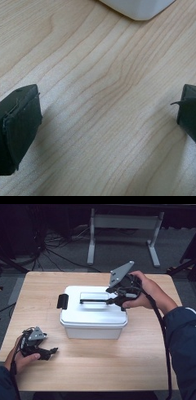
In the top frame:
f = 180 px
Estimate depth: point (108,76).
The distance between the lens and point (108,76) is 11.9 centimetres.
Point (24,101) or point (82,33): which one is farther away from the camera?
Seen from the camera, of point (24,101) and point (82,33) the further one is point (82,33).
How far do you reckon point (82,33) is from the box at (137,8)?
Straight-line distance, point (82,33) to the box at (137,8): 4.5 centimetres.
In this picture, how far from the camera is point (62,30)?
Judging by eye, point (62,30) is 13.6 centimetres from the camera.
Estimate depth: the box at (137,8).
In this image, the depth of the box at (137,8) is roughly 13.3 centimetres.
